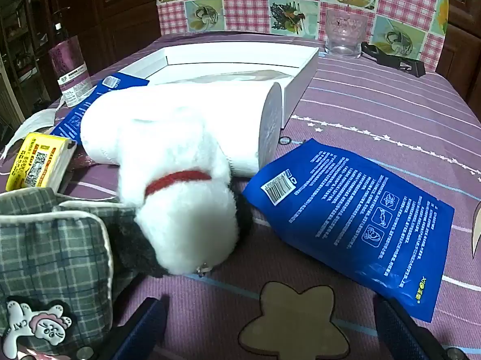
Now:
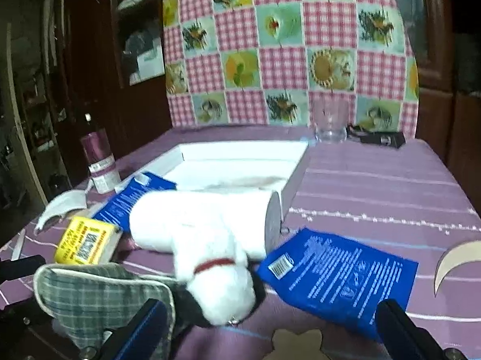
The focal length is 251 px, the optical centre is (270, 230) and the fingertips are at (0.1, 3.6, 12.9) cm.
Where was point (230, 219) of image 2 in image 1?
[211, 116]
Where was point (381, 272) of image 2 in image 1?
[413, 213]
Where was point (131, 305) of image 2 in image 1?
[38, 256]
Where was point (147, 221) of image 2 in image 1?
[101, 126]
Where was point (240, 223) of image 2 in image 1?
[225, 122]
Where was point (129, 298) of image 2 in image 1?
[35, 245]
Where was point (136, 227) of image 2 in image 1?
[87, 136]
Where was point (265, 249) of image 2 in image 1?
[258, 160]
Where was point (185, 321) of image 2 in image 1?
[132, 269]
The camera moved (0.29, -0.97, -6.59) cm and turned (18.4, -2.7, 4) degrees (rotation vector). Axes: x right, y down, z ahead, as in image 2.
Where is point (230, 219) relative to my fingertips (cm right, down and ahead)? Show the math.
In image 1: (211, 116)
Lens distortion: too large to triangulate
Estimated depth ~ 20.3 cm
Right of the camera = (x - centre x) * depth / focal length = (230 - 270) * 20.3 / 251 = -3.2 cm
Down from the camera = (y - centre y) * depth / focal length = (219 - 230) * 20.3 / 251 = -0.9 cm
From the fingertips = (right, down, depth) - fingertips = (-3.2, -0.9, 20.3) - (0.1, 3.6, 12.9) = (-3.3, -4.5, 7.4) cm
If I closed now, would that point be between the fingertips? no
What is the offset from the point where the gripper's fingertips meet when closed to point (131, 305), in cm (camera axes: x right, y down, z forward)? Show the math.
In image 1: (38, 256)
Lens distortion: too large to triangulate
Estimated depth ~ 12.2 cm
Right of the camera ~ -7.9 cm
Down from the camera ~ 4.3 cm
From the fingertips = (right, down, depth) - fingertips = (-7.9, 4.3, 12.2) - (0.1, 3.6, 12.9) = (-8.0, 0.7, -0.7) cm
If I closed now, would that point be between the fingertips? no
